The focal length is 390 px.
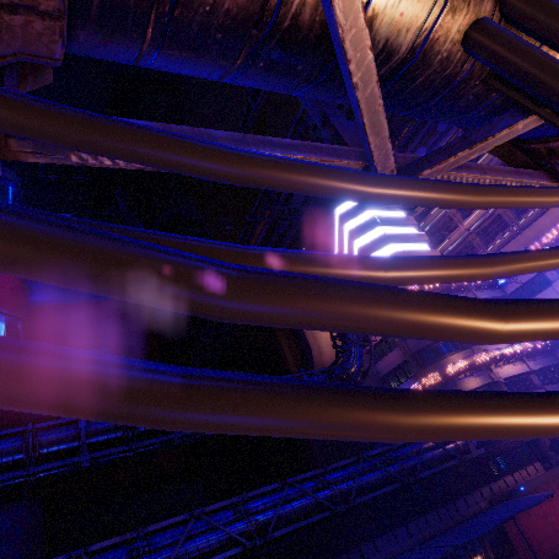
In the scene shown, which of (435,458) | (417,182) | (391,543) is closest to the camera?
(417,182)

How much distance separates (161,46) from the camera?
1875mm

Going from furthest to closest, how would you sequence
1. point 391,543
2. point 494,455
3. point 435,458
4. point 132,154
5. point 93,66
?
point 93,66
point 494,455
point 435,458
point 391,543
point 132,154

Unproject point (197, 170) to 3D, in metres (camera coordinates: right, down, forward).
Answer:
(-0.29, -0.38, 1.33)

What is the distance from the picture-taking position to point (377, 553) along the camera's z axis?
21.9 metres

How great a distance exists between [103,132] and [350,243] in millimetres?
44403

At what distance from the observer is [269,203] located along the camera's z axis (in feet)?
78.8

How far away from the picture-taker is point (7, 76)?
1920 mm

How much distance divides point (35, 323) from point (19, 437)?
15.9m

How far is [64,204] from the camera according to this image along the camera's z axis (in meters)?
56.8

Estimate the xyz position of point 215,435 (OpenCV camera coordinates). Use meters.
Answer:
(-4.27, 10.20, 25.74)

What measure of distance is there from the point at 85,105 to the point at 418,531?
6774 cm

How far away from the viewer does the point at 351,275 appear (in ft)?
5.04

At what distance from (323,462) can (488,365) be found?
53.3 feet

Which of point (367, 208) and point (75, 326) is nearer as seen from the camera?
point (367, 208)

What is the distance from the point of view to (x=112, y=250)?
2.41ft

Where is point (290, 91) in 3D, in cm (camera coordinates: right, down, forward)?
(6, -123, 255)

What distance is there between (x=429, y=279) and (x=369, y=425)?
39.2 inches

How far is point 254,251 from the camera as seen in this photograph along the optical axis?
136 cm

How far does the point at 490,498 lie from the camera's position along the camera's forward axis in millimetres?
26901

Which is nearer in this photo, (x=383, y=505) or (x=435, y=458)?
(x=383, y=505)

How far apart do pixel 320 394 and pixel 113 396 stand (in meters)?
0.44

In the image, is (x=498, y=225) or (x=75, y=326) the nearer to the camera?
(x=75, y=326)
